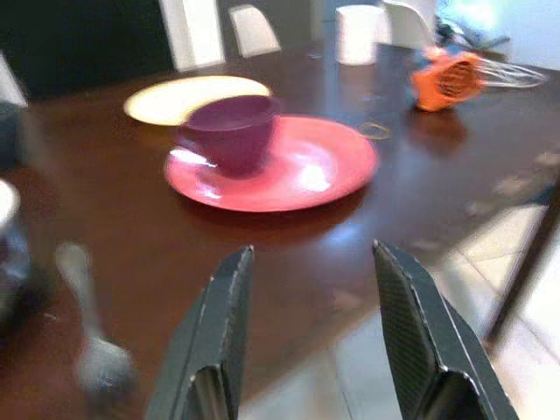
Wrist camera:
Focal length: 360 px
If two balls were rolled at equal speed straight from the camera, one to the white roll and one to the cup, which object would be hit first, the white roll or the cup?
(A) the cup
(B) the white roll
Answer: (A) the cup
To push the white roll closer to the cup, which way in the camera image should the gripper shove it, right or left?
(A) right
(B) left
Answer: (B) left
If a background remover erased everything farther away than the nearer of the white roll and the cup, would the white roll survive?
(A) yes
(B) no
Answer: (B) no
